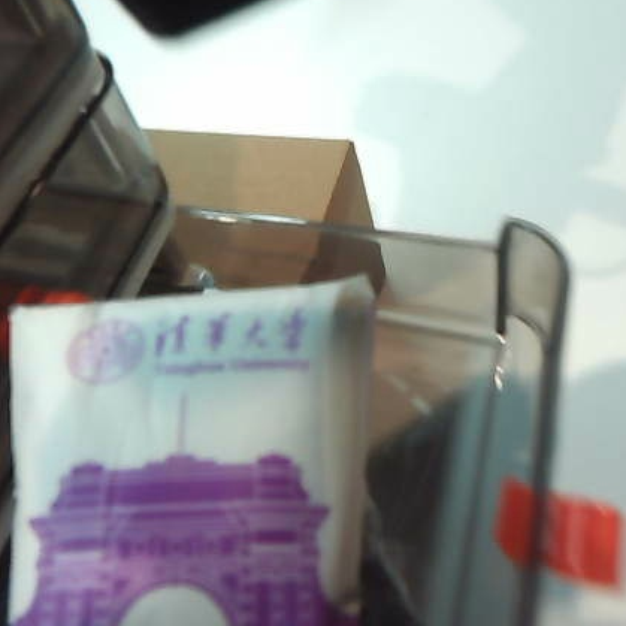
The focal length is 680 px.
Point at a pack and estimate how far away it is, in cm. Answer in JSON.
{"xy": [187, 483], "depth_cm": 8.3}
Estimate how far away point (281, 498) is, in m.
0.082
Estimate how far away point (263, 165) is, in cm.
27.2
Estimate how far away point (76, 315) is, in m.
0.094
